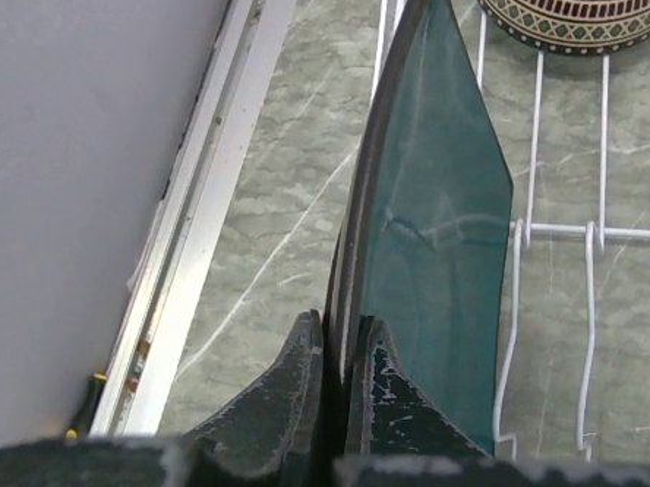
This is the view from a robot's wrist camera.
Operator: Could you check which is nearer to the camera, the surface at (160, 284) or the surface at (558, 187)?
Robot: surface at (558, 187)
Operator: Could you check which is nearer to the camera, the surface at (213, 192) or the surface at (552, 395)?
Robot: surface at (552, 395)
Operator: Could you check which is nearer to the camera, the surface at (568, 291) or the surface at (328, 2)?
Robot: surface at (568, 291)
